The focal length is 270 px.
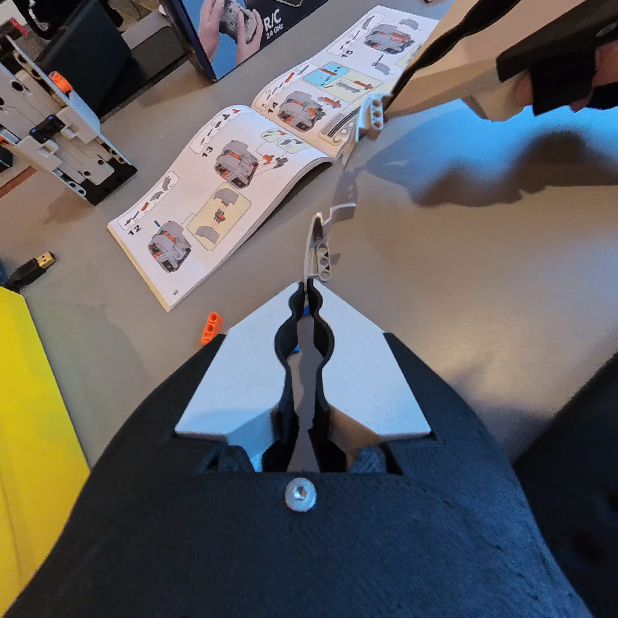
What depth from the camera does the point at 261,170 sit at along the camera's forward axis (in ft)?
0.71

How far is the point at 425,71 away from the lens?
0.15m

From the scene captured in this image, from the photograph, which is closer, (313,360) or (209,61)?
(313,360)

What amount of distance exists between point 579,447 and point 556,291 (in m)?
0.08

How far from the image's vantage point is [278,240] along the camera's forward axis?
8.24 inches

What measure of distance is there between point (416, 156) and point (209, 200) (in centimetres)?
17.3

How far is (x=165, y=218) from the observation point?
24.0 cm

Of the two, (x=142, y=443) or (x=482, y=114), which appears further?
(x=482, y=114)

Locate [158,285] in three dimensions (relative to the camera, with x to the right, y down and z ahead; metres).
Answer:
(-0.121, -0.019, 0.216)

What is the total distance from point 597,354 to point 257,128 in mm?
285

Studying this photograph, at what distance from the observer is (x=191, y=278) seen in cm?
21.2

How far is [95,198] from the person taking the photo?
26.6 cm

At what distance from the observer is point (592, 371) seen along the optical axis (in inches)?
5.45

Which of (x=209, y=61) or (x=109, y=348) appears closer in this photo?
(x=109, y=348)

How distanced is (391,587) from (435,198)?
8.30 inches

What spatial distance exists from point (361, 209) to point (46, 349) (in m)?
0.28

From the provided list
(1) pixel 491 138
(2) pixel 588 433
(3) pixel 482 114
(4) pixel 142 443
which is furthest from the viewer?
(1) pixel 491 138

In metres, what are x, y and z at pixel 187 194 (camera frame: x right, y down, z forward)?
(-0.109, -0.102, 0.240)

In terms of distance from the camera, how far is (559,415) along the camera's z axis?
0.13 meters

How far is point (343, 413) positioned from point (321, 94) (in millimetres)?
285

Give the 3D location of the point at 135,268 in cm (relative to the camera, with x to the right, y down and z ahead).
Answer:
(-15.0, -3.5, 23.1)

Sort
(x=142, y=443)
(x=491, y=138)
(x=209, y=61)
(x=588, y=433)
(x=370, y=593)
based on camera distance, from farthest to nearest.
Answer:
(x=209, y=61)
(x=491, y=138)
(x=588, y=433)
(x=142, y=443)
(x=370, y=593)

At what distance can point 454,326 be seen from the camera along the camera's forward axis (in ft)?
0.53
